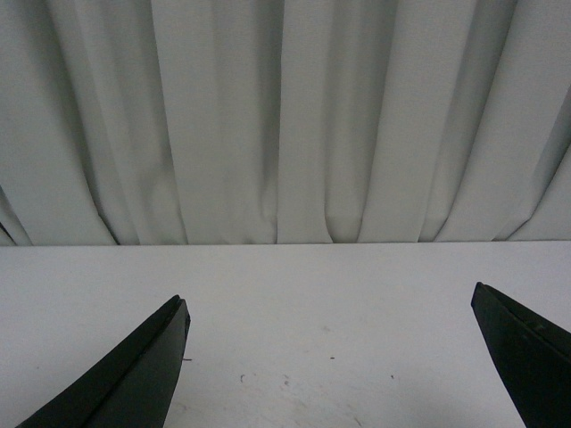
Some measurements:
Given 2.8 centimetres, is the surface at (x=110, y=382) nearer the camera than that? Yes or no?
No

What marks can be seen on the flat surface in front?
It has a few small dark specks and some faint brownish smudges.

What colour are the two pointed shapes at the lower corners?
Black

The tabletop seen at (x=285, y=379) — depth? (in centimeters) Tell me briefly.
Looks like 37.5 centimetres.

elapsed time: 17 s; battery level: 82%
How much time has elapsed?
17 s

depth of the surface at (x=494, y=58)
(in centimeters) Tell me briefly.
Maybe 42.8 centimetres.

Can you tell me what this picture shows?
A bare white surface in front of hanging pale grey curtains, with two dark gripper fingers poking in from the lower corners.

